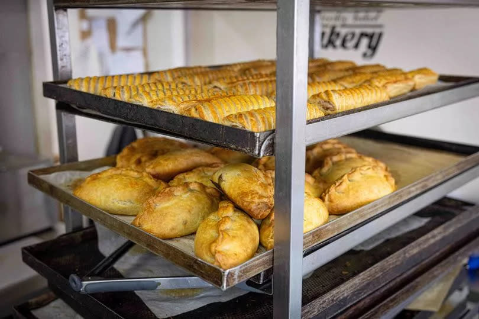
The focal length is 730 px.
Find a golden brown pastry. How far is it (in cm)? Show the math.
Pixel: (264, 118)
Opposite edges: (223, 123), (322, 111)
Size in the image = √((322 − 223)² + (123 − 111)²) = 100 px
True size ≈ 15.0 cm
Distance from the camera = focal length × true size / size in the image = 730 × 15.0 / 100 = 109.5 cm
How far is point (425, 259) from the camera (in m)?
1.413
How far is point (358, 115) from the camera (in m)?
1.144
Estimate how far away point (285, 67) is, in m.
1.044
